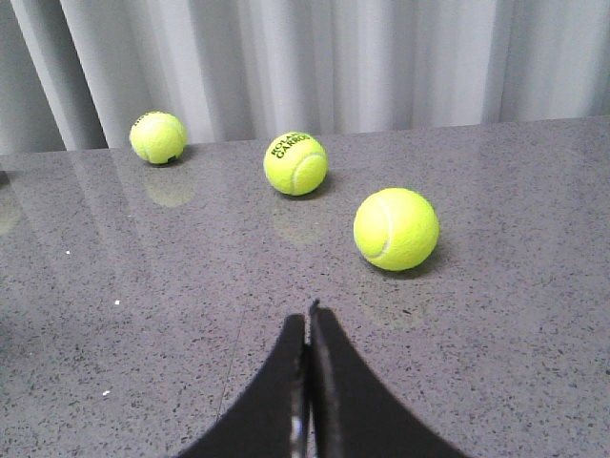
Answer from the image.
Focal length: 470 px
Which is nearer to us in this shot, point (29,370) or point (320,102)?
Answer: Point (29,370).
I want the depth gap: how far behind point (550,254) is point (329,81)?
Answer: 10 in.
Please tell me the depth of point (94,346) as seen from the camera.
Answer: 14 in.
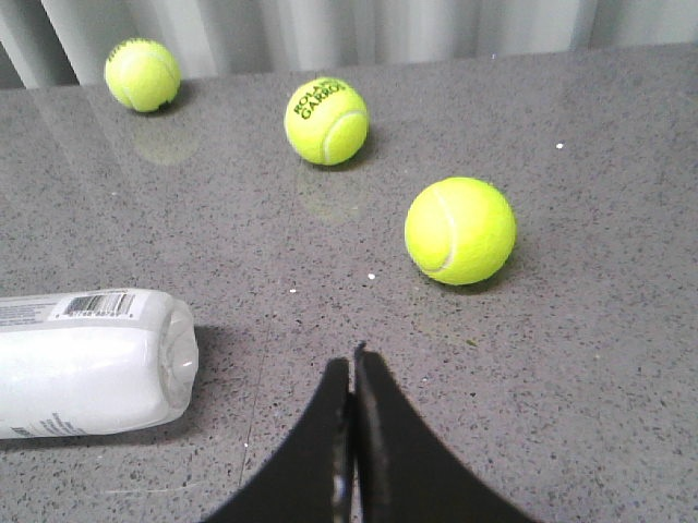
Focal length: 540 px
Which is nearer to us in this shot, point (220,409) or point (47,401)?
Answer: Point (47,401).
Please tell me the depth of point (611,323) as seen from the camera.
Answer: 12 in.
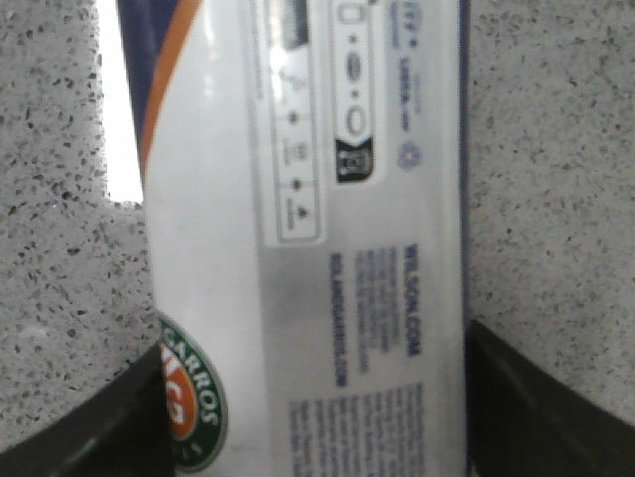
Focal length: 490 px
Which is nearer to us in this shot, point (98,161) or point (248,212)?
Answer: Point (248,212).
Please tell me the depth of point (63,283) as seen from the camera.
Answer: 6 in.
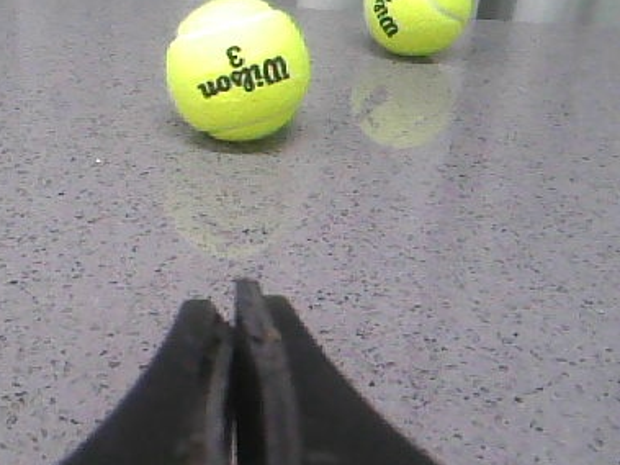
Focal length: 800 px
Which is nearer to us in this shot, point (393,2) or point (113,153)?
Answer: Point (113,153).
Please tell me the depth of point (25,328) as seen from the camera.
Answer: 10 in.
